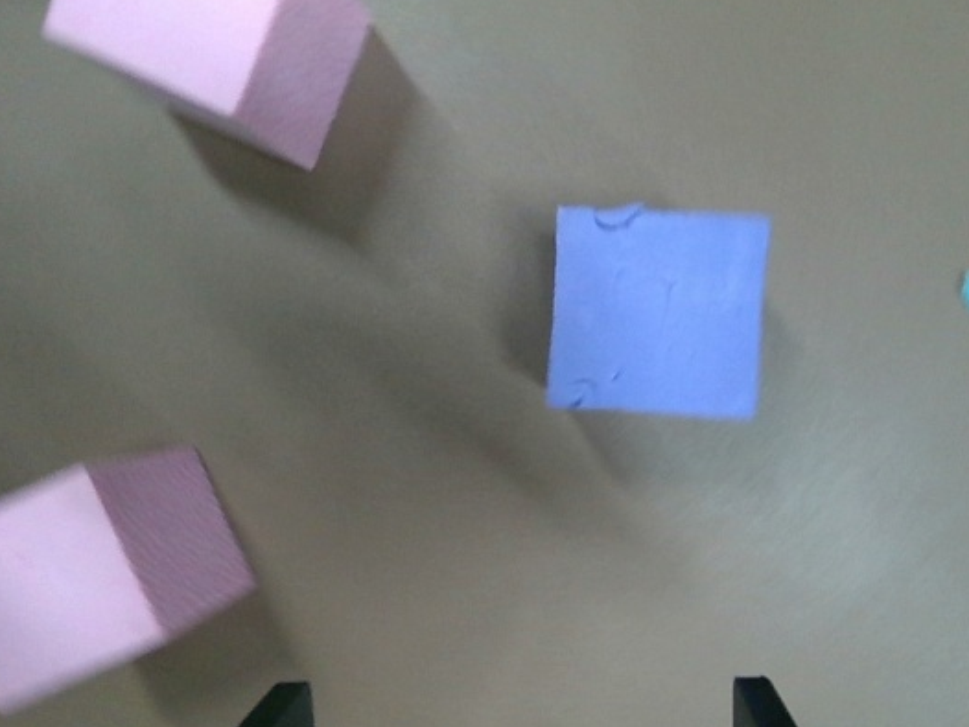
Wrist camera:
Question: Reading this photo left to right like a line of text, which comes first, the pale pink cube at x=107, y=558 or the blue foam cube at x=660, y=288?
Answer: the pale pink cube

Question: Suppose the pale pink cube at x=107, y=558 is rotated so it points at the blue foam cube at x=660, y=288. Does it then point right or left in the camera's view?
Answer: right

